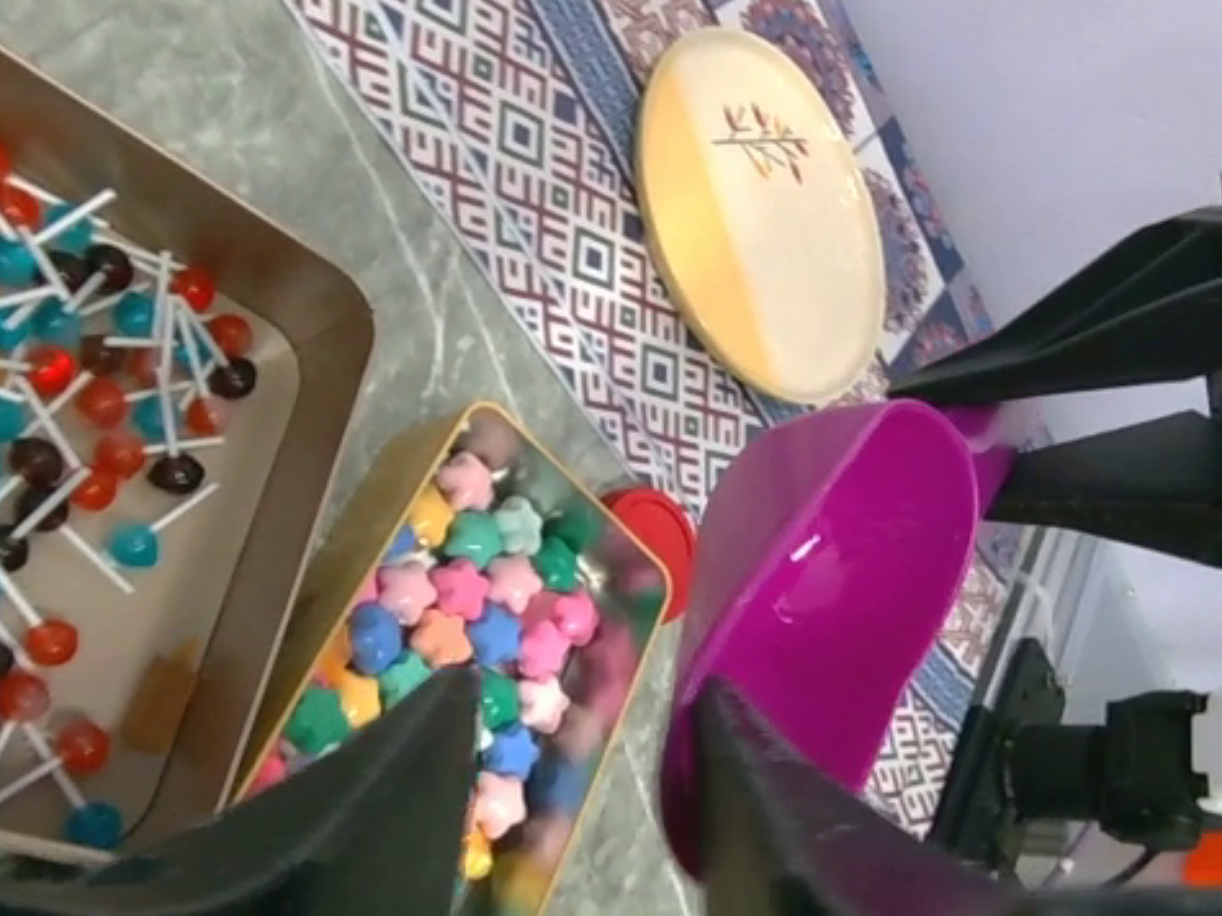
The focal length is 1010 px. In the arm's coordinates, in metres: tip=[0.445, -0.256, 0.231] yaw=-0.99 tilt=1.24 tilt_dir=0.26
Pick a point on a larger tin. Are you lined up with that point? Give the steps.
Larger tin: pixel (291, 438)
Spot straight below the gripper: (134, 744)
Error right in the picture: about 0.034 m
Error up in the picture: about 0.102 m
Picture right, in the arm's axes = (cos(yaw), sin(yaw)) = (cos(-0.99), sin(-0.99)) = (0.549, -0.836)
Picture up, in the arm's axes = (-sin(yaw), cos(yaw)) = (0.836, 0.549)
Move = error right * picture right + error up * picture up = 0.034 * (0.549, -0.836) + 0.102 * (0.836, 0.549) = (0.104, 0.028) m
Goal = tip + move = (0.445, -0.256) + (0.104, 0.028) = (0.549, -0.228) m
Distance to move = sqrt(0.104^2 + 0.028^2) = 0.108 m
Lined up (within 0.02 m)? 0.108 >= 0.02, so no
